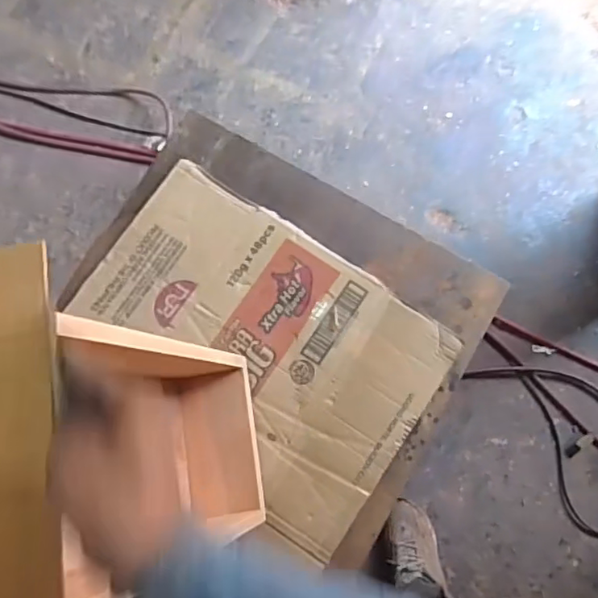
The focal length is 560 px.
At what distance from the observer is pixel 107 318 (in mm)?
980

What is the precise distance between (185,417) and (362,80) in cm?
107.2

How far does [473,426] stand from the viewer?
1321 millimetres

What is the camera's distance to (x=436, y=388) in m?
0.892

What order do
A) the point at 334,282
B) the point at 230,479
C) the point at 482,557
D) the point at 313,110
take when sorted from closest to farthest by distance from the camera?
the point at 230,479 → the point at 334,282 → the point at 482,557 → the point at 313,110

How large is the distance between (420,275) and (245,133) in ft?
2.548

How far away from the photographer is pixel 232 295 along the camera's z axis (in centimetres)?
96.4

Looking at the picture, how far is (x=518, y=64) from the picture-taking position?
151.8cm

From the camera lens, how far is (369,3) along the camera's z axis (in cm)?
162.7

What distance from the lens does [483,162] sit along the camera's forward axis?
1458mm

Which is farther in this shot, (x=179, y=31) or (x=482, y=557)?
(x=179, y=31)

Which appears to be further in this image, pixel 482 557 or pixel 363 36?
pixel 363 36

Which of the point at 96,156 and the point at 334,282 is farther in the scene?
the point at 96,156

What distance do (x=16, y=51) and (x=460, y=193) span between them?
125.4 centimetres

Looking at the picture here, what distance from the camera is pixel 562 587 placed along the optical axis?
1.192 metres

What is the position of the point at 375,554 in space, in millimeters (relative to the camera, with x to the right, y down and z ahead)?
(173, 567, 1208)

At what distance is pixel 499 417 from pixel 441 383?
1.684 ft

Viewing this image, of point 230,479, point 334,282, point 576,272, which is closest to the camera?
point 230,479

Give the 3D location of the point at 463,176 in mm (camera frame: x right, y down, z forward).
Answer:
(438, -319, 1450)

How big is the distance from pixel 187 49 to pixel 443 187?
2.606 ft

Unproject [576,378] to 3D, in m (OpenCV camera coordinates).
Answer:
(0.673, 0.193, 1.271)

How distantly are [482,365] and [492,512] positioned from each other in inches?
13.65

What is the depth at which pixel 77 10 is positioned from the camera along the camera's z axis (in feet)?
5.522
